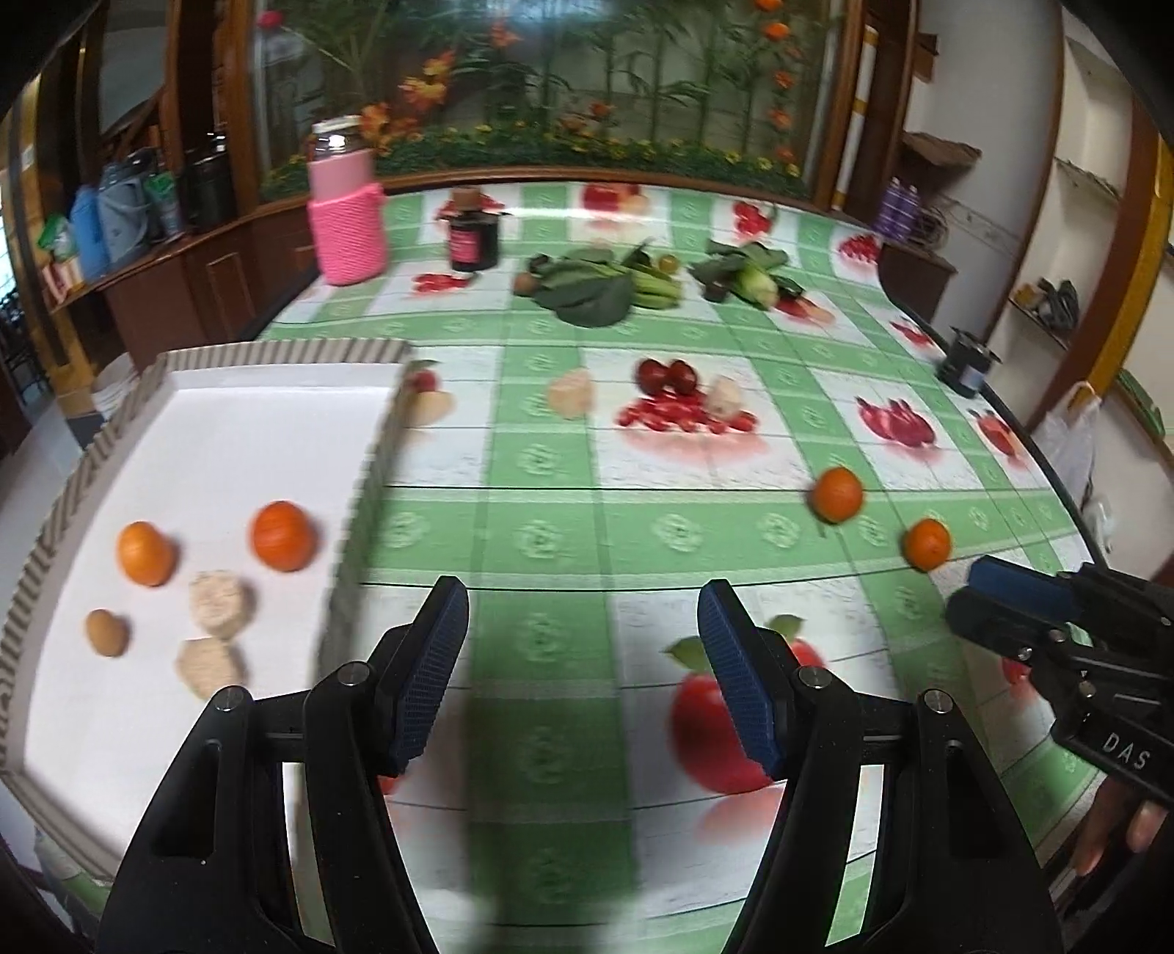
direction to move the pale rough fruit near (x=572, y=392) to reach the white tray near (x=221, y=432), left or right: left
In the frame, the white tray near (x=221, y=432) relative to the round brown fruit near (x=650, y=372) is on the left.
